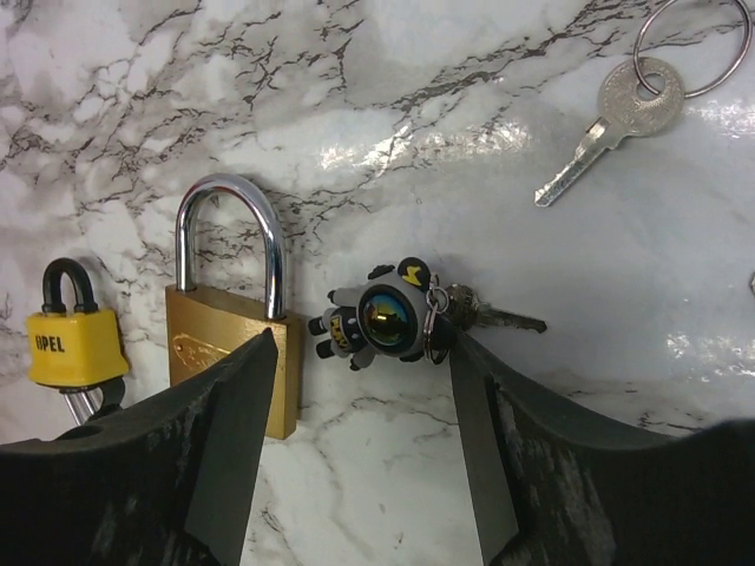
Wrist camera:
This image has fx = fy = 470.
If the yellow padlock near (74, 347) is struck on the side facing away from the brass padlock near (210, 321), which way does it get knocked from the camera's view, left or right?
right
Someone facing the camera is told to glance toward the brass padlock near (210, 321). With 12 o'clock straight ahead, should they glance nearer 3 o'clock or 9 o'clock?
3 o'clock
